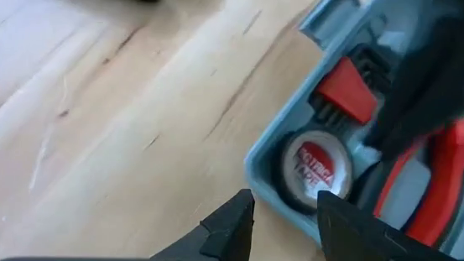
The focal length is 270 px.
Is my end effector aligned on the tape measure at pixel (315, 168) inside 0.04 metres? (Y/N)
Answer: Y
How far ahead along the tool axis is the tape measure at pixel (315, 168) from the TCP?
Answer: 0.033 metres
